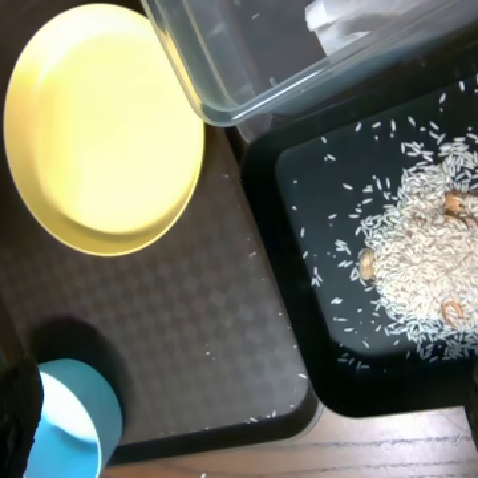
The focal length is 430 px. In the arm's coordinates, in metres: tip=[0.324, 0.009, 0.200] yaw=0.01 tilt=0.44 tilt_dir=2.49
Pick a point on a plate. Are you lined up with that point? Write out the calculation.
Plate: pixel (108, 126)
Going straight down, the gripper lands at: (359, 243)
Offset right in the picture ≈ -0.197 m
Offset up in the picture ≈ 0.080 m
Picture right, in the arm's axes = (cos(yaw), sin(yaw)) = (cos(0.01), sin(0.01)) = (1.000, 0.010)
Picture up, in the arm's axes = (-sin(yaw), cos(yaw)) = (-0.010, 1.000)
Move = offset right · picture right + offset up · picture up = -0.197 · (1.000, 0.010) + 0.080 · (-0.010, 1.000) = (-0.198, 0.078) m
Target = tip + move = (0.324, 0.009) + (-0.198, 0.078) = (0.126, 0.087) m
Distance to move = √((-0.198)² + 0.078²) = 0.213 m
Lined up (within 0.02 m)? 0.213 ≥ 0.02, so no
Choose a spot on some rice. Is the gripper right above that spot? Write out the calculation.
Rice: pixel (465, 252)
Going straight down, the gripper lands at: (359, 243)
Offset right in the picture ≈ 0.064 m
Offset up in the picture ≈ -0.001 m
Picture right, in the arm's axes = (cos(yaw), sin(yaw)) = (cos(0.01), sin(0.01)) = (1.000, 0.010)
Picture up, in the arm's axes = (-sin(yaw), cos(yaw)) = (-0.010, 1.000)
Move = offset right · picture right + offset up · picture up = 0.064 · (1.000, 0.010) + (-0.001) · (-0.010, 1.000) = (0.064, 0.000) m
Target = tip + move = (0.324, 0.009) + (0.064, 0.000) = (0.388, 0.009) m
Distance to move = √(0.064² + 0.000²) = 0.064 m
Lined up (within 0.02 m)? 0.064 ≥ 0.02, so no
